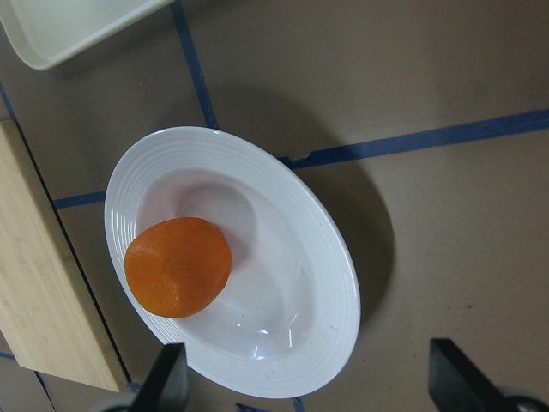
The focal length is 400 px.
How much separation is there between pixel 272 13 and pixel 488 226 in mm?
164

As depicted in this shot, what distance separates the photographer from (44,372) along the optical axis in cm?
54.0

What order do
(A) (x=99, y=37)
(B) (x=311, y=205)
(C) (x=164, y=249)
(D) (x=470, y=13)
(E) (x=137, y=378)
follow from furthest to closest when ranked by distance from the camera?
(E) (x=137, y=378) > (A) (x=99, y=37) > (C) (x=164, y=249) > (B) (x=311, y=205) > (D) (x=470, y=13)

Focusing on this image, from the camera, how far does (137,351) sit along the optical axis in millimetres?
418

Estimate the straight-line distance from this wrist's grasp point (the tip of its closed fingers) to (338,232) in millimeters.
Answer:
76

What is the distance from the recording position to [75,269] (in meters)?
0.424

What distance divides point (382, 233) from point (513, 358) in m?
0.098

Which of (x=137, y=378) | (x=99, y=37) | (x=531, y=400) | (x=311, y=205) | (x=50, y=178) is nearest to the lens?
(x=531, y=400)

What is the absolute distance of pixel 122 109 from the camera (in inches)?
12.24

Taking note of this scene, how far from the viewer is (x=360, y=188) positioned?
0.232 meters

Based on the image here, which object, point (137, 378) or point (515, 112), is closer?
point (515, 112)

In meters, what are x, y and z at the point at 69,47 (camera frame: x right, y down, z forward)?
(-0.163, -0.125, 0.315)

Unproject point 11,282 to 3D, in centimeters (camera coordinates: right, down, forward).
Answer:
(-33.0, 9.6, 49.5)

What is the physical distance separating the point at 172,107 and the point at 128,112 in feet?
0.156

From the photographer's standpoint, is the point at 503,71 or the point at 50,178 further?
the point at 50,178

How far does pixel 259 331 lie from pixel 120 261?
0.427ft

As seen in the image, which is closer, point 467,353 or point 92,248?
point 467,353

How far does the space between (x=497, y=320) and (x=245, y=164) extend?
6.49 inches

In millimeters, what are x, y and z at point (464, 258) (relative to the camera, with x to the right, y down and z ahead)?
(102, 29, 216)

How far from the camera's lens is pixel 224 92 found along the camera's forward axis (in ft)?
0.849

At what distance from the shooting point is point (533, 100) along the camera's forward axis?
17.7cm

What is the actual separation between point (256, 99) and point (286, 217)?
0.076 m

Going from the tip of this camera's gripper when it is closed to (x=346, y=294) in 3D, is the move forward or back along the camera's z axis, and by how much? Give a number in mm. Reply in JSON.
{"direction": "forward", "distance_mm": 72}

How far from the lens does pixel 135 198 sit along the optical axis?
0.300 meters

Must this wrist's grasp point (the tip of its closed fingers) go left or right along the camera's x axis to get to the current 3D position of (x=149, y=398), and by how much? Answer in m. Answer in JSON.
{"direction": "left", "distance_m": 0.047}

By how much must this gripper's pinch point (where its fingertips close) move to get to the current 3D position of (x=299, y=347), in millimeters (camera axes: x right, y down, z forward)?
(5, 42, 121)

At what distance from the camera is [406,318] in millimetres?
245
